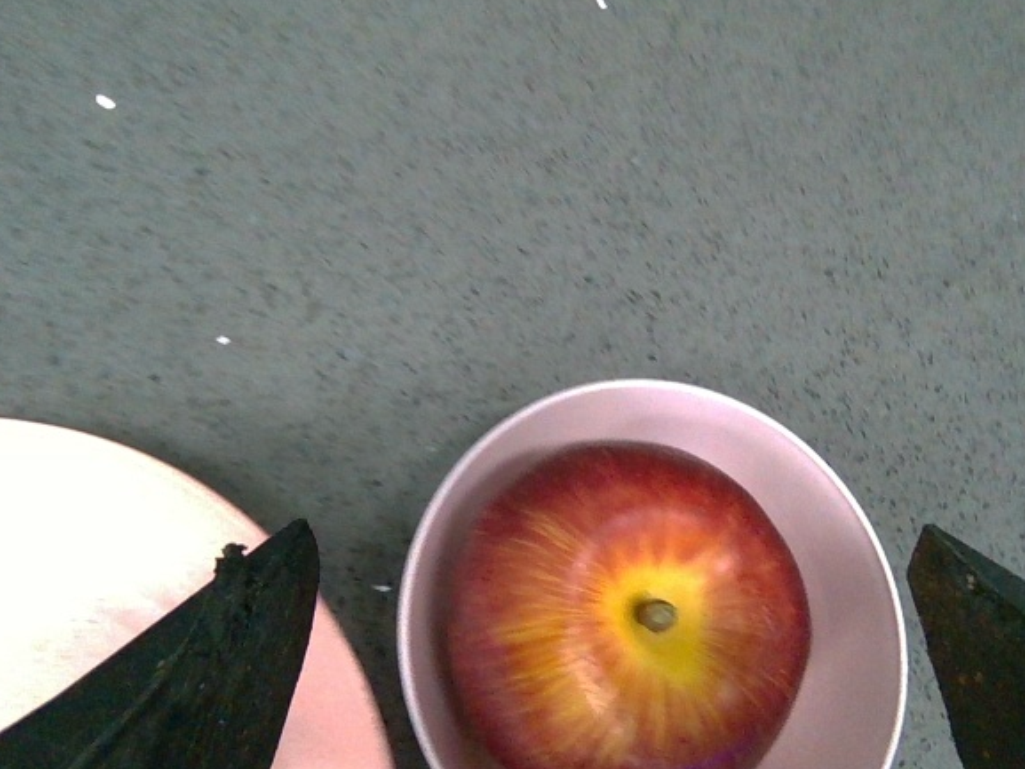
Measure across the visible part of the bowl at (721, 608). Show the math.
Physical span ≈ 12.2 cm
Endpoints: (400, 608), (899, 608)
Span in pixels = 899 - 400 = 499 px
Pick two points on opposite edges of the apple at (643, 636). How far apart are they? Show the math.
Physical span ≈ 7.4 cm
Endpoints: (454, 571), (797, 690)
Span in pixels = √((797 - 454)² + (690 - 571)²) = 363 px
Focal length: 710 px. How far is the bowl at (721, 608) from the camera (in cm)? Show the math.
Distance from the camera = focal length × physical span / span in pixels = 710 × 12.2 / 499 = 17.4 cm
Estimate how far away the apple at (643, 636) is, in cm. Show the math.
Distance from the camera = focal length × physical span / span in pixels = 710 × 7.4 / 363 = 14.5 cm
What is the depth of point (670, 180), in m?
0.278
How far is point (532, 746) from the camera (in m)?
0.135
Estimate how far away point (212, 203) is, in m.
0.243
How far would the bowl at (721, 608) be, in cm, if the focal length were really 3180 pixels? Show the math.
Distance from the camera = focal length × physical span / span in pixels = 3180 × 12.2 / 499 = 77.7 cm
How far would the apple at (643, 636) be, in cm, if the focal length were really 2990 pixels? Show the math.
Distance from the camera = focal length × physical span / span in pixels = 2990 × 7.4 / 363 = 61.0 cm
